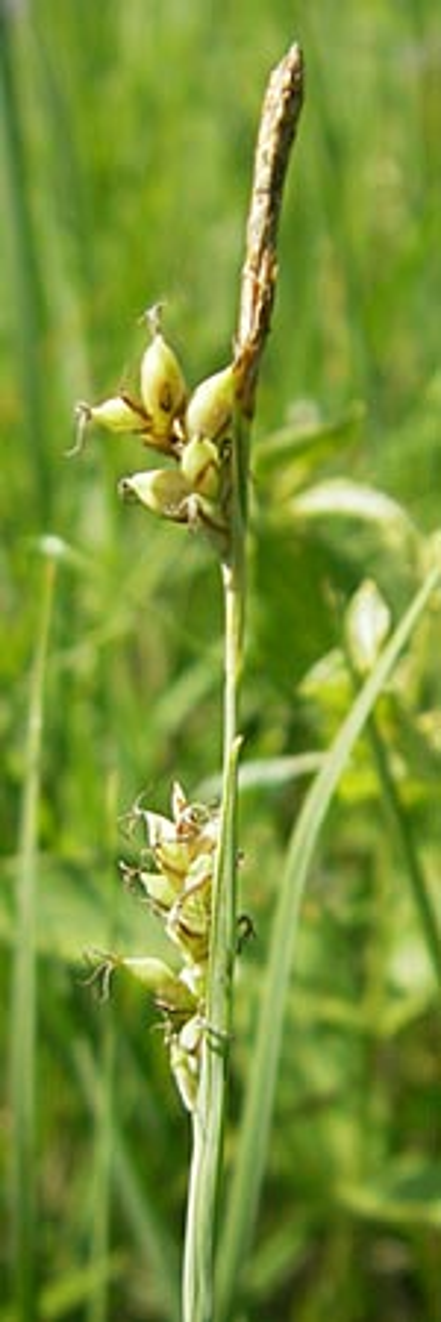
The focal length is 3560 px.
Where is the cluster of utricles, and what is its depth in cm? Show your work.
Position in the image: (183, 923)
Edge pixels: (174, 785), (189, 1109)
Apparent size = sqrt((189 - 174)**2 + (1109 - 785)**2) = 324 px
Real size ~ 1.4 cm
Depth = focal length * real size / apparent size = 3560 * 1.4 / 324 = 15.4 cm
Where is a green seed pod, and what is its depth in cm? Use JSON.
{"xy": [163, 386], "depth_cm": 15.3}
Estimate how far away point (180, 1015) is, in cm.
15.6
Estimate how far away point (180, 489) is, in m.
0.15
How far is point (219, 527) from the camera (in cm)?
15.0
